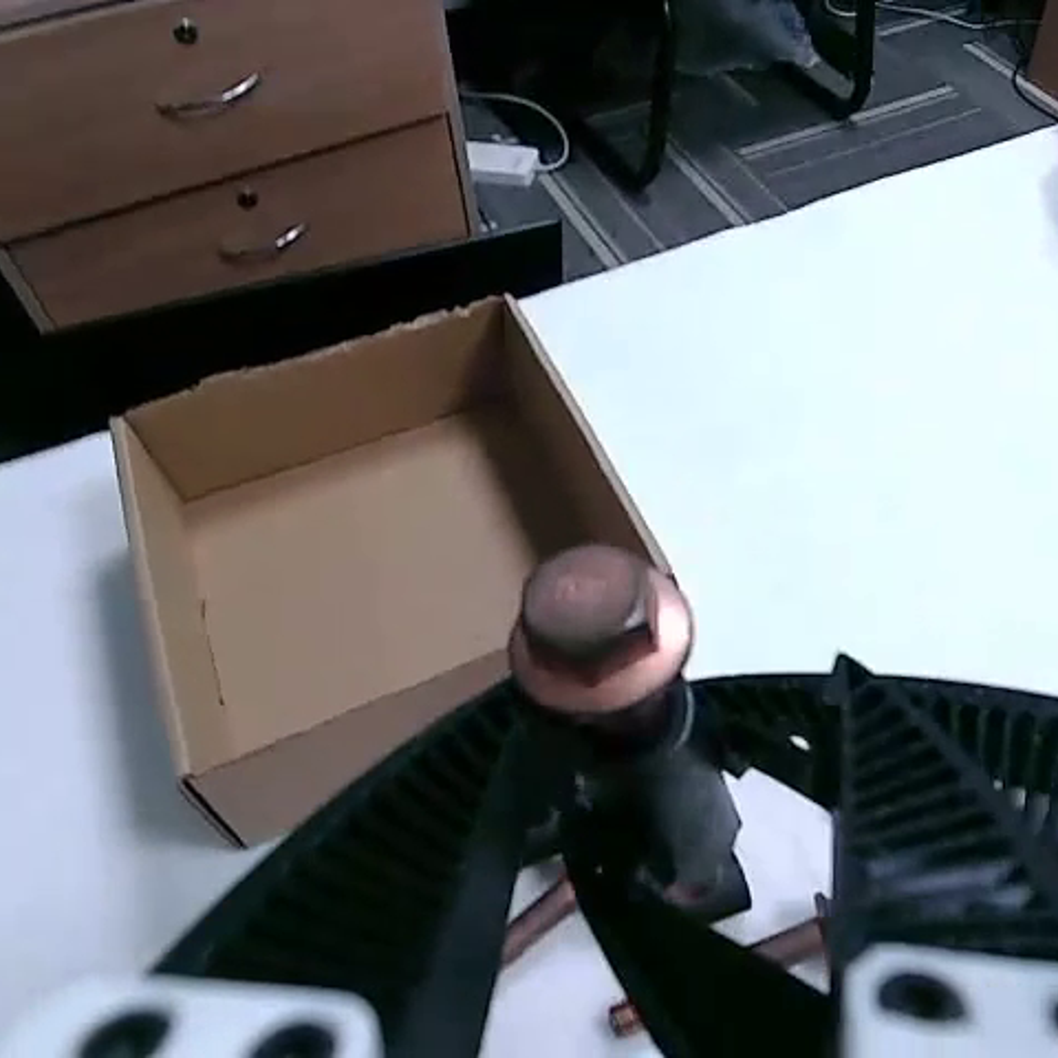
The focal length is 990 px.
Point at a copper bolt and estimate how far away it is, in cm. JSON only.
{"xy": [600, 616], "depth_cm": 11.1}
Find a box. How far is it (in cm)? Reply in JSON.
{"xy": [340, 554], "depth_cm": 38.4}
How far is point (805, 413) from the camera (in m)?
0.423
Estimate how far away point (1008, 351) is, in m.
0.441
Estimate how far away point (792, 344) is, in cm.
44.9
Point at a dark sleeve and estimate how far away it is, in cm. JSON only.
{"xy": [666, 812], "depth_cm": 13.6}
